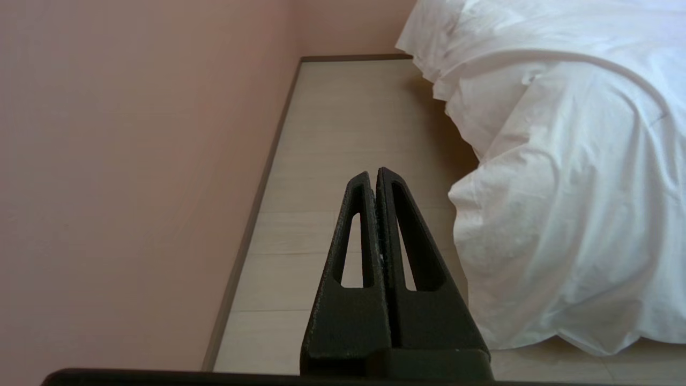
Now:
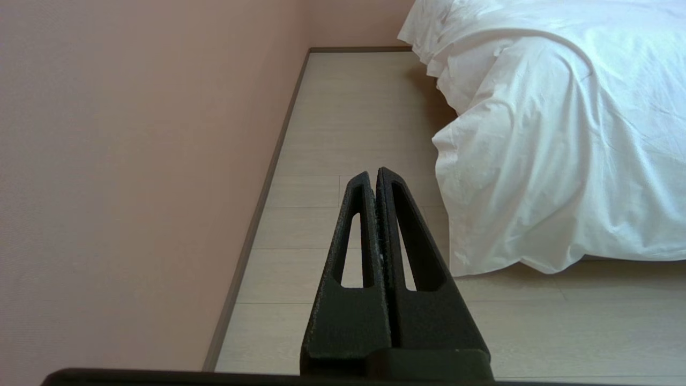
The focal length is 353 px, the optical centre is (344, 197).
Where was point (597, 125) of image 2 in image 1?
[674, 185]
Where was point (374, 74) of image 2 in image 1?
[372, 86]
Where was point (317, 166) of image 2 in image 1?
[309, 199]
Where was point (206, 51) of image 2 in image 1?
[156, 88]
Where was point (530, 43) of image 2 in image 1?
[573, 71]
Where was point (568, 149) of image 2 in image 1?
[632, 214]
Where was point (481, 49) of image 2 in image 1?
[504, 73]
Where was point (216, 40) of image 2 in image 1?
[173, 71]
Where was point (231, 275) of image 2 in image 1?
[201, 356]
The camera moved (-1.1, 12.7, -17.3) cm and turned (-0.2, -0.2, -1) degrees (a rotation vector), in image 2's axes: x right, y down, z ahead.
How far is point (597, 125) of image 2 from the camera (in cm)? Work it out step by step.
In image 1: (674, 185)
Lens distortion: small
With the camera's turn undone = (674, 185) rotated by (0.2, 0.2, 1) degrees = (677, 190)
Parallax in x = 677 - 597 = 80 px
Pixels from centre = 677 - 344 = 333 px
Depth = (focal length * move right - pixels from centre * move ahead) / parallax = (353 * (-1.1) - 333 * (-17.3)) / 80 = (-388.3 - (-5760.9)) / 80 = 5372.6 / 80 = 67.2 cm
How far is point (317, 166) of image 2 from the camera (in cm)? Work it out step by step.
In image 1: (309, 199)
Lens distortion: small
With the camera's turn undone = (309, 199) rotated by (0.2, 0.2, 1) degrees = (310, 197)
Parallax in y = 197 - 166 = 31 px
Pixels from centre = 197 - 197 = 0 px
Depth = (focal length * move down - pixels from centre * move ahead) / parallax = (353 * 12.7 - 0 * (-17.3)) / 31 = (4483.1 - 0) / 31 = 4483.1 / 31 = 144.6 cm
